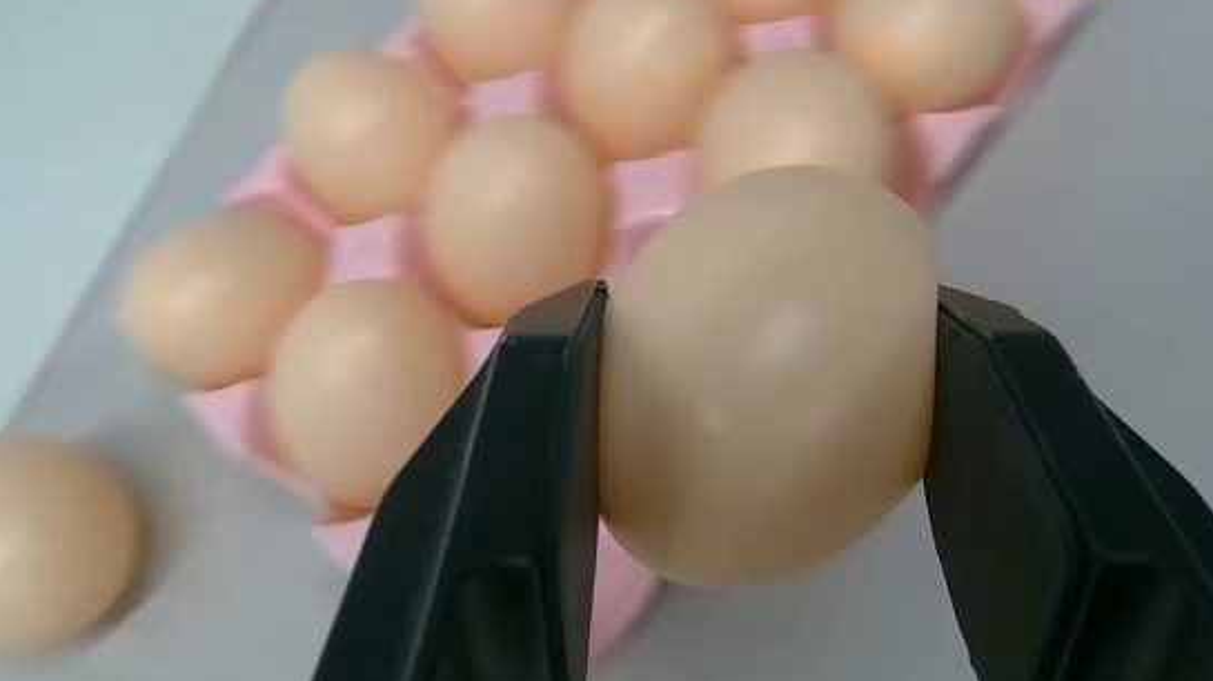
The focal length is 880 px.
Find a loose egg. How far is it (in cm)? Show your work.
Position in the image: (41, 541)
Edge pixels: (52, 437), (52, 648)
Size in pixels = 648 - 437 = 211 px
Actual size ~ 4.2 cm
Depth = focal length * actual size / size in pixels = 880 * 4.2 / 211 = 17.5 cm
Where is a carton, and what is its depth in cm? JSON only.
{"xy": [626, 188], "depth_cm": 17.7}
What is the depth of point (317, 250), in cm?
18.7
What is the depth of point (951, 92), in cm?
17.5
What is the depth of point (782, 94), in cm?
16.0
